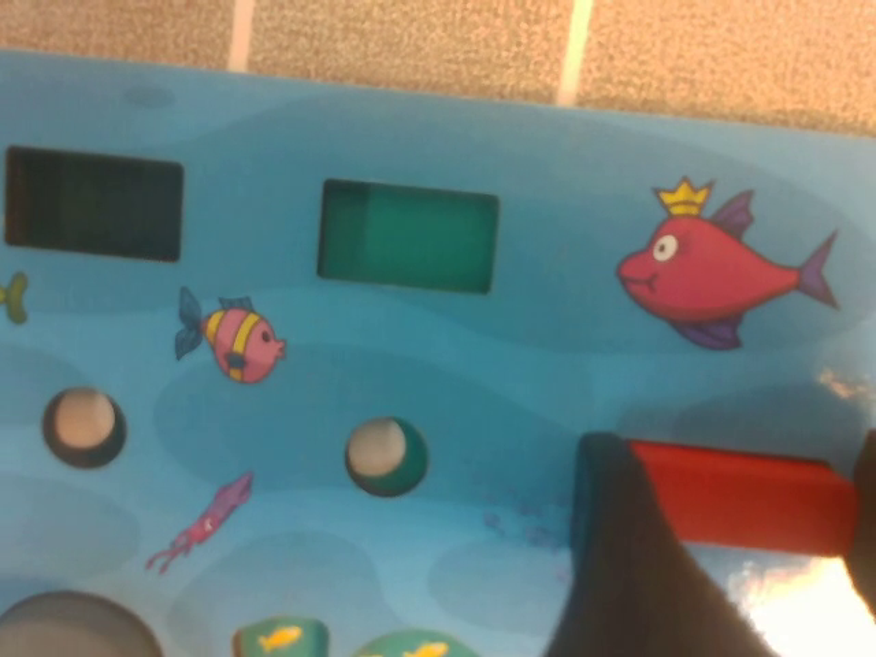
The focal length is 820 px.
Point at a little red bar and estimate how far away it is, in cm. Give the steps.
Position in the image: (734, 494)
Edges: (735, 546), (745, 455)
Span in the image = √((745 - 735)² + (546 - 455)²) = 92 px
Actual span ≈ 1.3 cm
Depth = focal length · actual span / span in the image = 820 · 1.3 / 92 = 11.6 cm
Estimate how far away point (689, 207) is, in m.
0.118
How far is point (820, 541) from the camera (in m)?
0.117
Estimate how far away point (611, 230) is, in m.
0.119
